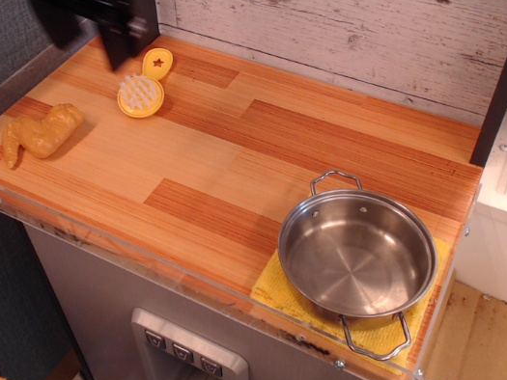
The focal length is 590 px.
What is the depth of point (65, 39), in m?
0.46
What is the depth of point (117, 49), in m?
0.41
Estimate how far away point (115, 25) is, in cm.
39.9
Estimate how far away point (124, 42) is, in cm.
42.9
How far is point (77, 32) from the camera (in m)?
0.47
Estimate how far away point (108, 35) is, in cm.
40.3
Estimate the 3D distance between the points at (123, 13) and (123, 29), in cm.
1.1
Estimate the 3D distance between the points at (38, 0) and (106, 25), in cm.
6.3
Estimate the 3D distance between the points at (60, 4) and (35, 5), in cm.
1.8
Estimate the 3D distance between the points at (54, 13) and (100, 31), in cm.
5.7
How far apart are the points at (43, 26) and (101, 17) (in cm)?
7.0
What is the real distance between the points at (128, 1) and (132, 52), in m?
0.06
